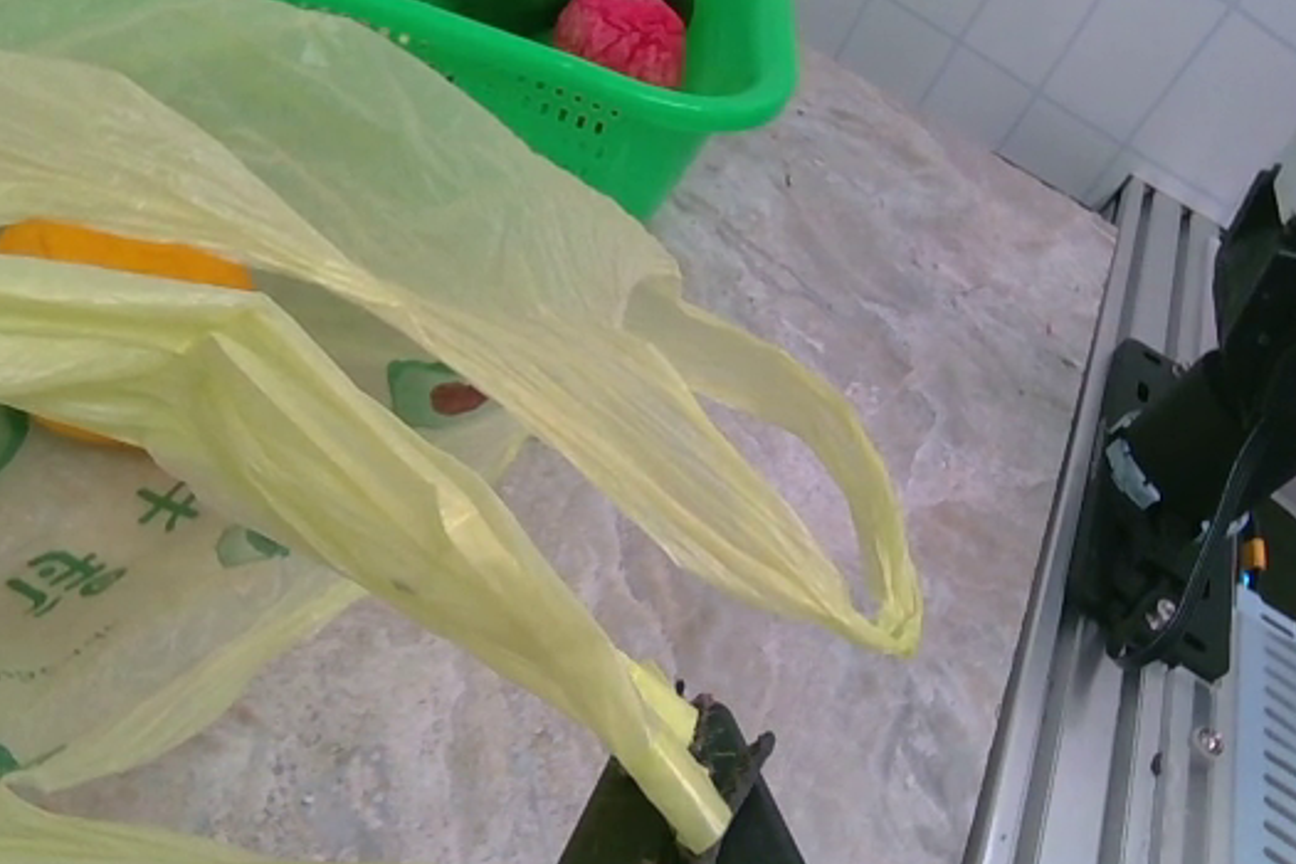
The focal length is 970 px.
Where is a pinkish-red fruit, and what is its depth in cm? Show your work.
Position in the image: (613, 25)
Edges: (569, 6), (684, 50)
Size in pixels = √((684 − 569)² + (50 − 6)²) = 123 px
Real size ≈ 5.7 cm
Distance from the camera = focal length × real size ÷ size in pixels = 970 × 5.7 ÷ 123 = 45.0 cm
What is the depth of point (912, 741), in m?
0.32
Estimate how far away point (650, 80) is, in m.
0.45
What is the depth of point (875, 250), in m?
0.51
